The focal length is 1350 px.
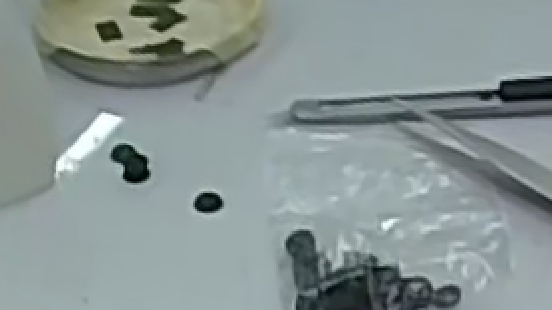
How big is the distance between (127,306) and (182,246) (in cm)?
2.9

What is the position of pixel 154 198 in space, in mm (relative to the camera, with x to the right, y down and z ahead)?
(-37, 13, 410)

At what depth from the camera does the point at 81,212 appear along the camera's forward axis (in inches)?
16.00

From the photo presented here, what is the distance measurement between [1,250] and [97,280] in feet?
0.102

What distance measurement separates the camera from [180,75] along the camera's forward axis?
17.95 inches

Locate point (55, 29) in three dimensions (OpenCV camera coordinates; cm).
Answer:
(-7.9, -4.5, 48.4)

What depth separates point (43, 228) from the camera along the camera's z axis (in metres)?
0.400

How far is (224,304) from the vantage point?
14.64 inches

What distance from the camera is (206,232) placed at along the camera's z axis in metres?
0.396

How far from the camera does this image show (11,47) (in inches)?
15.57

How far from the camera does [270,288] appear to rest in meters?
0.372

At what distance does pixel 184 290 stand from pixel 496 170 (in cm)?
10.0

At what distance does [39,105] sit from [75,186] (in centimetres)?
2.7

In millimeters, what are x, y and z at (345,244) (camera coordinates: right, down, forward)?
(19, 25, 369)

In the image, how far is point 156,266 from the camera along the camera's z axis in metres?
0.385

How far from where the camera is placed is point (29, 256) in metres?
0.387

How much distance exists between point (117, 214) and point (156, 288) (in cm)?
3.7
